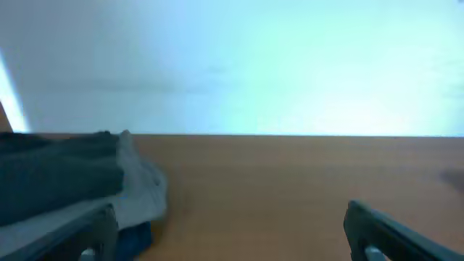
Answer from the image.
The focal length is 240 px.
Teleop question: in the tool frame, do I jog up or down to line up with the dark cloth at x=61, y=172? down
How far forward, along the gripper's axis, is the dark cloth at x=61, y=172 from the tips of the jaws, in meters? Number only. 0.153
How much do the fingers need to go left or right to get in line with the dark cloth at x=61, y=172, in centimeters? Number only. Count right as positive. -20.1
